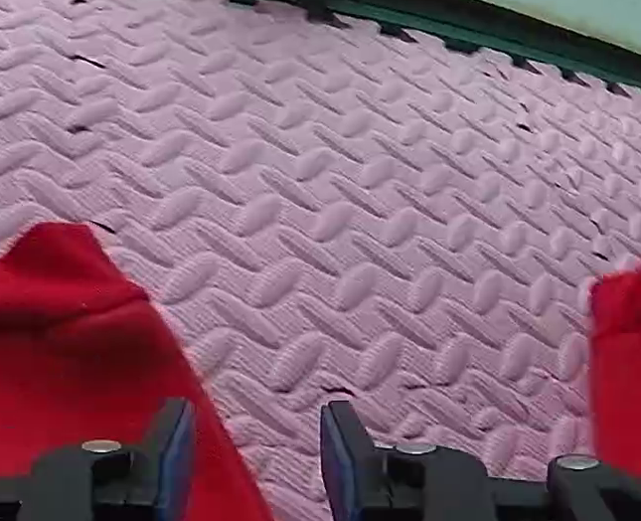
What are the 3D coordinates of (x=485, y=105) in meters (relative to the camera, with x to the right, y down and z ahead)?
(0.112, -0.103, 0.483)

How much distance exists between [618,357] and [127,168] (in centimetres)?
24.9

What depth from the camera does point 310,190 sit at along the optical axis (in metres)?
0.358

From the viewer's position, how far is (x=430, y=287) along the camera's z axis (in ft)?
1.131

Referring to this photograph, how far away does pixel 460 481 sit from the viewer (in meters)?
0.096

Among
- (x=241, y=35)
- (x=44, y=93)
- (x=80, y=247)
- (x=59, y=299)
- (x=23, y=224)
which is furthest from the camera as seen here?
(x=241, y=35)

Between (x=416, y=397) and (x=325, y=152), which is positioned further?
(x=325, y=152)

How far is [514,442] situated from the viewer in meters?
0.303

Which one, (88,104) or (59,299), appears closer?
(59,299)

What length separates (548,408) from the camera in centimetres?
32.3

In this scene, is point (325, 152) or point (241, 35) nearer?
point (325, 152)

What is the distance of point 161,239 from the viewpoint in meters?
0.302

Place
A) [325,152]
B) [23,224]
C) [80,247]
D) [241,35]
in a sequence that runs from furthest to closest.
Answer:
[241,35], [325,152], [23,224], [80,247]

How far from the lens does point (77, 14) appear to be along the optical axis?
383 mm

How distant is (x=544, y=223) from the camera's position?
0.420 m

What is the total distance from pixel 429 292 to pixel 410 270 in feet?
0.046

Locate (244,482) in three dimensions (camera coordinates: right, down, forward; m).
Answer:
(-0.023, 0.071, 0.229)

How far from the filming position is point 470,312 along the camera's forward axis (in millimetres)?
344

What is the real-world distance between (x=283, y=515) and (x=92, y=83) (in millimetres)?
230

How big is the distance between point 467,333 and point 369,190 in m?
0.091

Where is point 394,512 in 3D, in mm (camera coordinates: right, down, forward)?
(11, 36, 100)

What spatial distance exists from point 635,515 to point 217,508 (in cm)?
15.8

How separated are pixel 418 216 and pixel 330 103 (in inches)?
3.43
